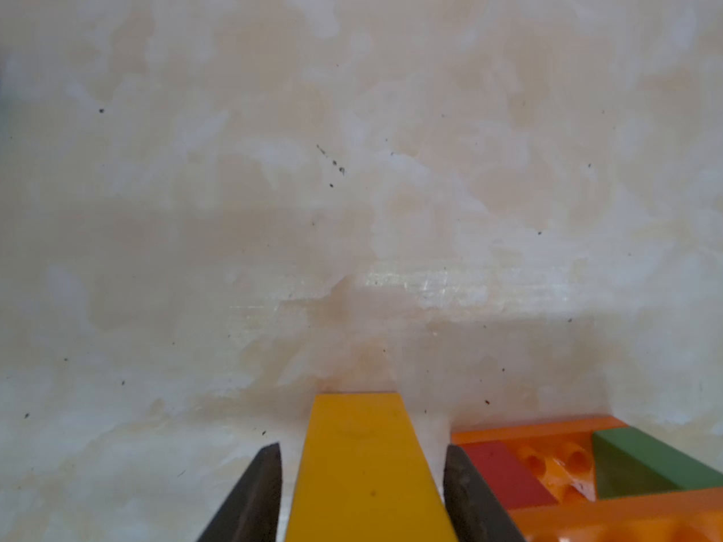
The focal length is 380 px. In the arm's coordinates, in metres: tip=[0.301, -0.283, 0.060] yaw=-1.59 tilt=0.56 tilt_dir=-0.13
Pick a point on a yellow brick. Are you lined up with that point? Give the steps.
Yellow brick: at (368, 490)
Where the gripper would land: (362, 460)
Error right in the picture ≈ 0.000 m
Error up in the picture ≈ 0.001 m
Picture right, in the arm's axes = (cos(yaw), sin(yaw)) = (cos(-1.59), sin(-1.59)) = (-0.019, -1.000)
Picture up, in the arm's axes = (-sin(yaw), cos(yaw)) = (1.000, -0.019)
Move = error right × picture right + error up × picture up = 0.000 × (-0.019, -1.000) + 0.001 × (1.000, -0.019) = (0.001, 0.000) m
New position = tip + move = (0.301, -0.283) + (0.001, 0.000) = (0.302, -0.283) m
Length of the move = √(0.001² + 0.000²) = 0.001 m
Lined up (within 0.02 m)? 0.001 < 0.02, so yes
